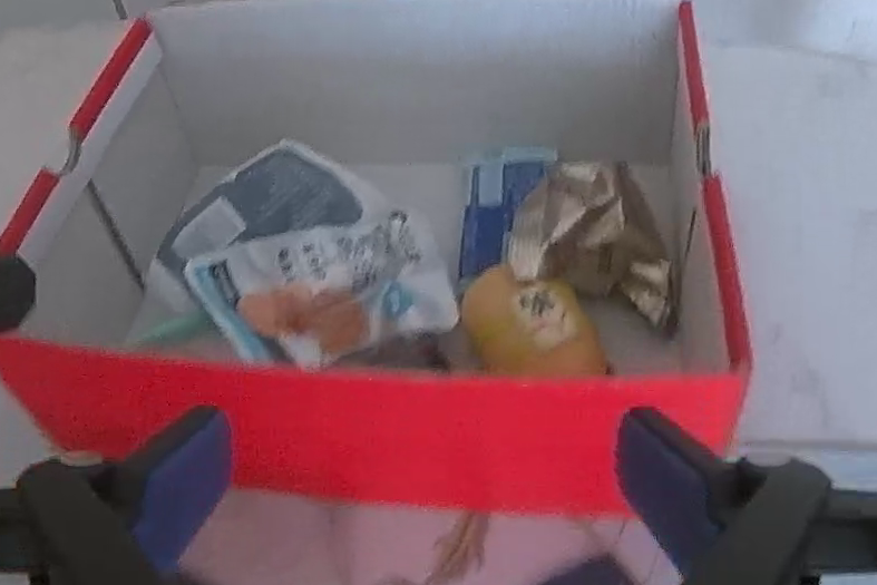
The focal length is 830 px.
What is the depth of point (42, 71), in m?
0.597
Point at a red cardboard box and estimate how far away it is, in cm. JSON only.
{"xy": [403, 430], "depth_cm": 26.7}
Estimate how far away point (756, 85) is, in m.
0.481
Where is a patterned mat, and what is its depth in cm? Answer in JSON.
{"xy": [448, 581], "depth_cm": 30.1}
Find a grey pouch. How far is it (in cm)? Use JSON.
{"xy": [270, 196], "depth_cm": 38.3}
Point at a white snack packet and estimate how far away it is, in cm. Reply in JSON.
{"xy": [325, 291], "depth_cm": 35.9}
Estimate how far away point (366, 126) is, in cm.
44.7
